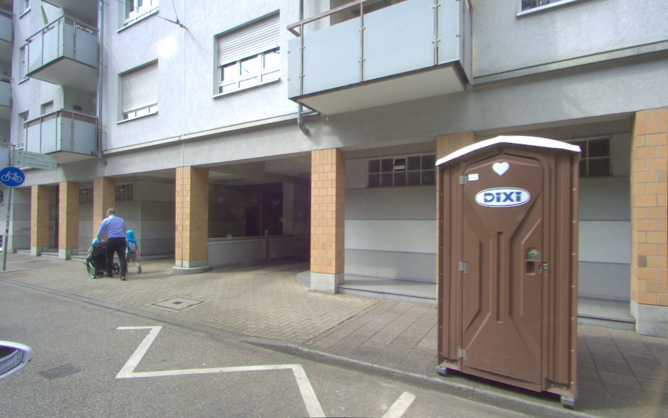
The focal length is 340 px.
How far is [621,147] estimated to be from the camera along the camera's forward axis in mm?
5592

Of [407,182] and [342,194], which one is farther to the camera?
[407,182]

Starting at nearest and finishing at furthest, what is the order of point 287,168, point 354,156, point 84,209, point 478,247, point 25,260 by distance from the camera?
point 478,247
point 354,156
point 287,168
point 25,260
point 84,209

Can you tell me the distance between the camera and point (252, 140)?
798 cm

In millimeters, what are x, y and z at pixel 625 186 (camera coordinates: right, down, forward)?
(4726, -453, 5551)

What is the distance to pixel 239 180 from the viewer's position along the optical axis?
13.7 meters

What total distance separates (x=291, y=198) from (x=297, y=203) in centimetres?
30

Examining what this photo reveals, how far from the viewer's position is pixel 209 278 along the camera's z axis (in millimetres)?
8324

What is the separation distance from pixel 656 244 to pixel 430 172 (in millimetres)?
3758

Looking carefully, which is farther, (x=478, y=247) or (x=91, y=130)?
(x=91, y=130)

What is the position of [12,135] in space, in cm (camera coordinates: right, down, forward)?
(-1646, -393, 1748)

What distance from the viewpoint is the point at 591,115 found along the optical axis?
4713 millimetres

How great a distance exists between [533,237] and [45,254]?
17.4 metres

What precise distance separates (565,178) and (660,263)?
2.82 metres

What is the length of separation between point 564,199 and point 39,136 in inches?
587

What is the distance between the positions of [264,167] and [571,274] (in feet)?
32.8

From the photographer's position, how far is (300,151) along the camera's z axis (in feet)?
23.8

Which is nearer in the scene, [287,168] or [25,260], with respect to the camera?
[287,168]

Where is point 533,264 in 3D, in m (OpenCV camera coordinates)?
(1.70, 0.40, 2.92)

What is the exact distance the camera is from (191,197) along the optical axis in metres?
9.12

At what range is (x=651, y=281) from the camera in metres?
4.38

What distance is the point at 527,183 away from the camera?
2.91 meters

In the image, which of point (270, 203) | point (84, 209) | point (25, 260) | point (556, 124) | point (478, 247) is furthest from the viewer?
point (270, 203)
